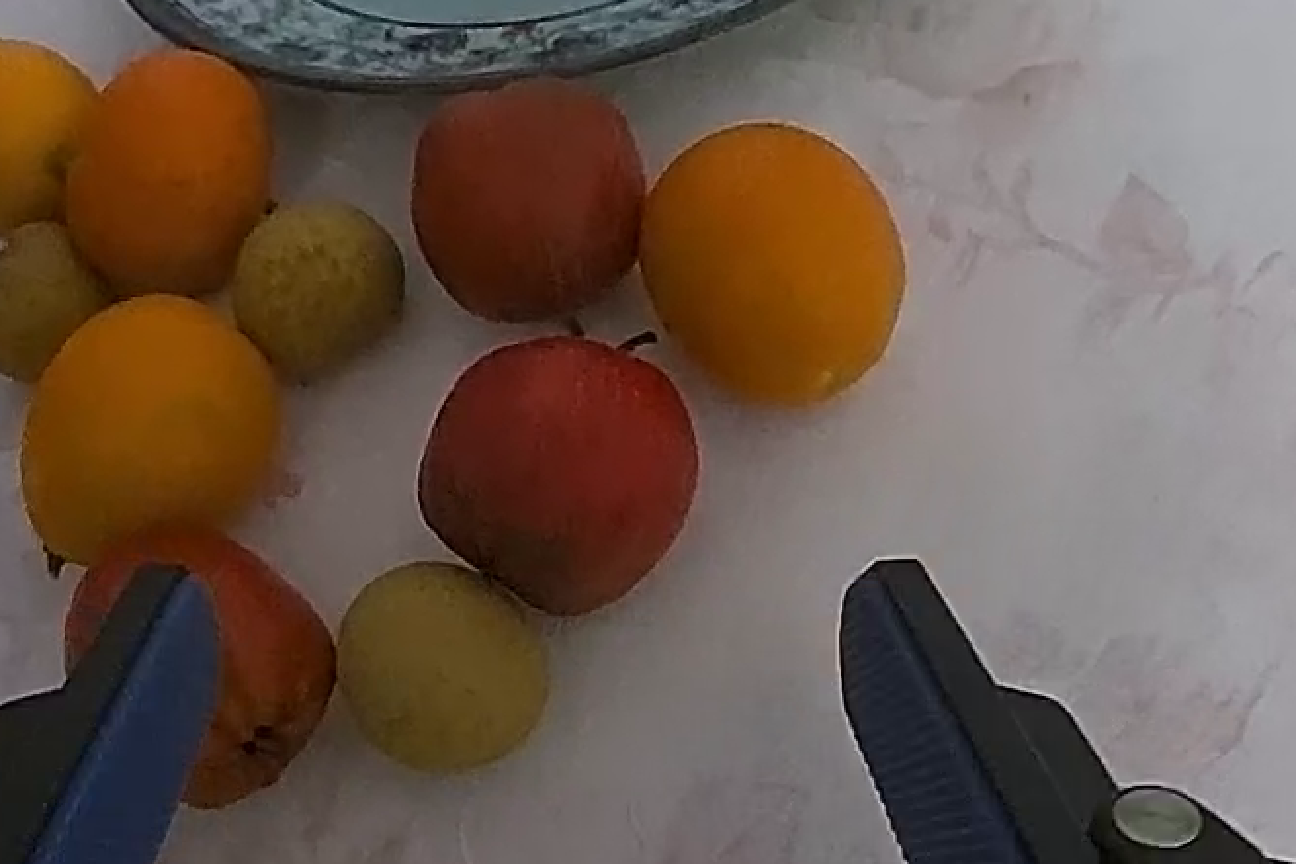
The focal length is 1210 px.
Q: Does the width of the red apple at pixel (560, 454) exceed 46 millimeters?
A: nope
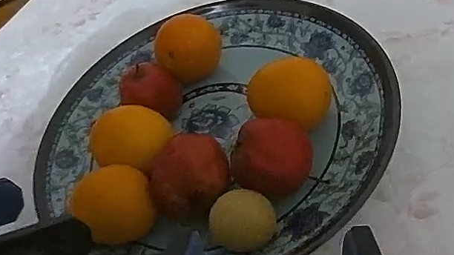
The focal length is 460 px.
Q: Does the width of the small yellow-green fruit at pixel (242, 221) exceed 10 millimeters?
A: yep
